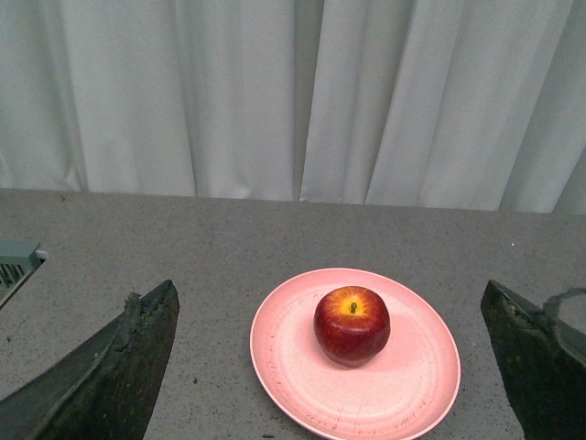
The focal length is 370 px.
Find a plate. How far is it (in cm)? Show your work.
Location: (394, 398)
Edge pixels: (251, 353), (458, 353)
Apparent size = 458 - 251 = 207 px
True size ~ 22.3 cm
Depth = focal length * true size / apparent size = 370 * 22.3 / 207 = 39.9 cm
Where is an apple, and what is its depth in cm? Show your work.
Location: (351, 318)
Edge pixels: (334, 289), (369, 360)
Apparent size = sqrt((369 - 334)**2 + (360 - 289)**2) = 79 px
True size ~ 7.9 cm
Depth = focal length * true size / apparent size = 370 * 7.9 / 79 = 37.0 cm
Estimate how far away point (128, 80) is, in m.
0.59
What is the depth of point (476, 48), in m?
0.56
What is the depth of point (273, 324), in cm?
42.9
